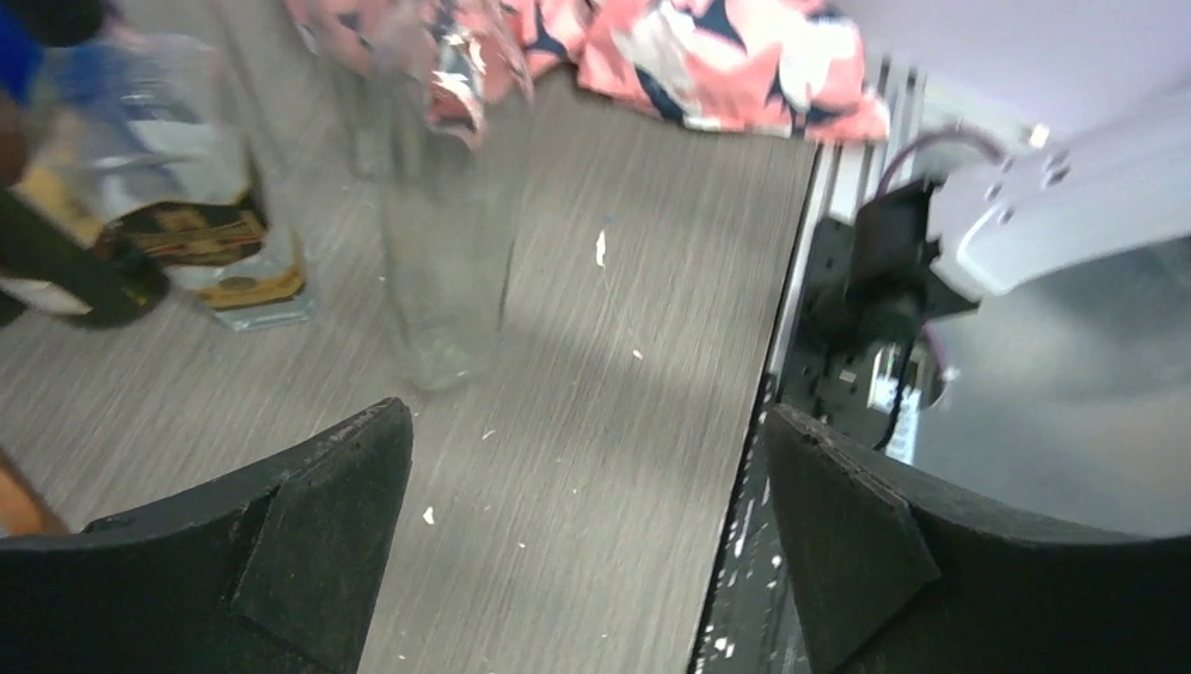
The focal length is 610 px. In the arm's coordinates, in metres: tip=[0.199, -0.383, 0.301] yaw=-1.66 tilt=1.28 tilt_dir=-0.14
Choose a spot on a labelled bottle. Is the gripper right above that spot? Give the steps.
Labelled bottle: pixel (76, 273)
Where the gripper would land: (512, 530)
Gap right in the image ≈ -0.250 m
Gap up in the image ≈ 0.120 m
Image right, in the arm's axes = (cos(yaw), sin(yaw)) = (cos(-1.66), sin(-1.66)) = (-0.089, -0.996)
Image up, in the arm's axes = (-sin(yaw), cos(yaw)) = (0.996, -0.089)
Move = gap right * image right + gap up * image up = -0.250 * (-0.089, -0.996) + 0.120 * (0.996, -0.089) = (0.142, 0.238) m
New position = tip + move = (0.199, -0.383) + (0.142, 0.238) = (0.341, -0.145) m
Distance to move = sqrt(0.142^2 + 0.238^2) = 0.277 m
Lined up (within 0.02 m)? 0.277 >= 0.02, so no
